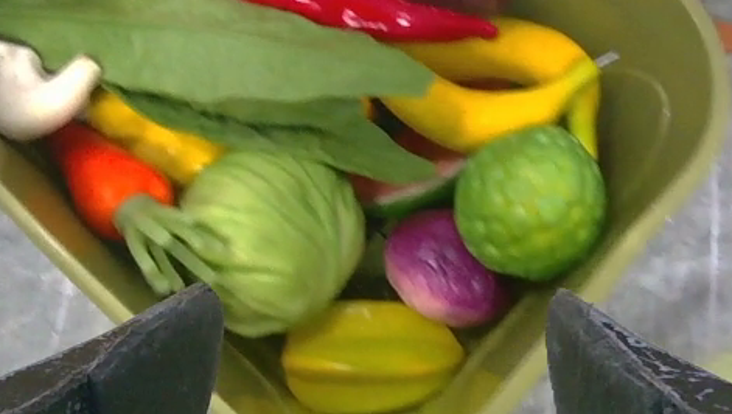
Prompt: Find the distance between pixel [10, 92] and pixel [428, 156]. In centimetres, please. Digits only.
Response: 21.5

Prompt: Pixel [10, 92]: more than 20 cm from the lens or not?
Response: yes

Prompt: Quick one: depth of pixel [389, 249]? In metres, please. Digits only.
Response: 0.366

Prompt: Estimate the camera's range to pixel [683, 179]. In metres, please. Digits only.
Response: 0.274

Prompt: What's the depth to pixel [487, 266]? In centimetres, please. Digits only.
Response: 32.8

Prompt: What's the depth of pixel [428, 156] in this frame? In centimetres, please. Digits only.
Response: 37.9

